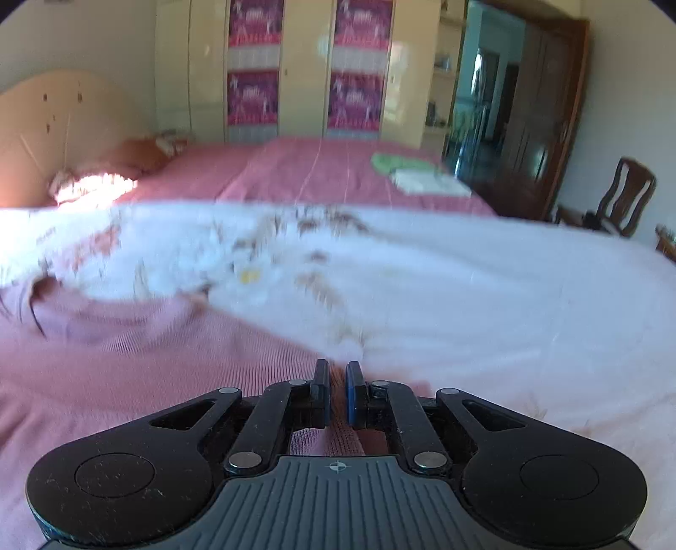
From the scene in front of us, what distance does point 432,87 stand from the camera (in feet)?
6.86

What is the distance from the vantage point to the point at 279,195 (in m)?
0.95

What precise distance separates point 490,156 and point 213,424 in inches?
181.98

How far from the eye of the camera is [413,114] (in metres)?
2.06

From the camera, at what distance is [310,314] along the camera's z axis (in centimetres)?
21.4

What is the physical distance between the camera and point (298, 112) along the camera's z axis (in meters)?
2.02

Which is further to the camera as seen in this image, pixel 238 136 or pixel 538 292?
pixel 238 136

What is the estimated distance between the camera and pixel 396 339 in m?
0.20

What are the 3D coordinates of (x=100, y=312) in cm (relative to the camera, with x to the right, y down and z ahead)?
(-18.3, 1.5, 19.1)

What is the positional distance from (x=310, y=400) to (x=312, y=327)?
0.360ft

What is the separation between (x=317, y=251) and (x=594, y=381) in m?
0.25

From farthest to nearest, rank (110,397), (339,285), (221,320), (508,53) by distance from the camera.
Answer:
(508,53) → (339,285) → (221,320) → (110,397)

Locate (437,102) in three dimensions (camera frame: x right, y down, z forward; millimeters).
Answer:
(831, -1595, 2220)

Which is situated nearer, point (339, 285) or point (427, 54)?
point (339, 285)

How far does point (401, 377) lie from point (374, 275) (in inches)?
3.77

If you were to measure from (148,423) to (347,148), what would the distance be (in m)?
1.67

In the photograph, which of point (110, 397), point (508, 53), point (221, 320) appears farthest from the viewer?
point (508, 53)

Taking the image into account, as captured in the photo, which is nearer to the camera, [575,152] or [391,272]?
[391,272]

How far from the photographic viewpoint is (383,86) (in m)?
1.92

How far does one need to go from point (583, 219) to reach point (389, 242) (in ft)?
6.92

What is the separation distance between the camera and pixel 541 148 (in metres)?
2.20

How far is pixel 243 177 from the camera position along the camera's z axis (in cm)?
109.8

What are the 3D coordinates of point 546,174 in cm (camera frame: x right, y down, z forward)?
(182.7, -103.8, 219.0)
